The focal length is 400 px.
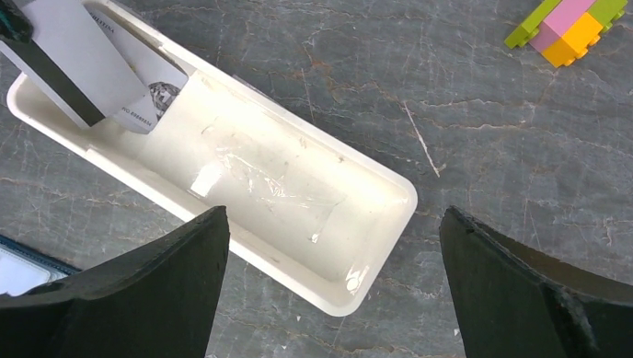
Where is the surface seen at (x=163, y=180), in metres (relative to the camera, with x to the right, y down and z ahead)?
(-0.119, 0.001, 0.317)

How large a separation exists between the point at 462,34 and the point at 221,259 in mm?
292

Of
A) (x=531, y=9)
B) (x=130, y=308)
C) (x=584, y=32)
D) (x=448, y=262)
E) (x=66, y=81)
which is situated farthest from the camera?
(x=531, y=9)

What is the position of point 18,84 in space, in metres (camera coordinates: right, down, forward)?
(-0.196, -0.063, 0.271)

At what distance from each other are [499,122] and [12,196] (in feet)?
1.304

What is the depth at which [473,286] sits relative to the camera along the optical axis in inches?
4.36

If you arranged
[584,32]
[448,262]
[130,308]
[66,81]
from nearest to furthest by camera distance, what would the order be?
[130,308]
[448,262]
[66,81]
[584,32]

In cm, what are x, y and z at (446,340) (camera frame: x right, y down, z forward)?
(10.2, 12.6, 30.6)

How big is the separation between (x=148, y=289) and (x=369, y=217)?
0.238 meters

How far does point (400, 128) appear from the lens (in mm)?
324

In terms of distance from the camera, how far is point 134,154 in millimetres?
326

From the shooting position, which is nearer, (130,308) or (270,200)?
(130,308)

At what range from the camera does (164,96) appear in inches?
12.77

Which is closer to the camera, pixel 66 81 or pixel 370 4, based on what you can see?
pixel 66 81

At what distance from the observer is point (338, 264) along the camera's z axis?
12.17 inches

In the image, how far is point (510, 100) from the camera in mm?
325

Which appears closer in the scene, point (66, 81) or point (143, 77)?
point (66, 81)

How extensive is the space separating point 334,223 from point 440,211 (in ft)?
0.282

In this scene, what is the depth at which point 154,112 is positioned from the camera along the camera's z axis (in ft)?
1.061

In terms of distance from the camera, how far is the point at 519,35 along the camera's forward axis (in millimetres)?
310

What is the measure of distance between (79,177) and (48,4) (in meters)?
0.135

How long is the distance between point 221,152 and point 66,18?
132mm

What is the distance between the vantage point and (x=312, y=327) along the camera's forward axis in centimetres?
30.9
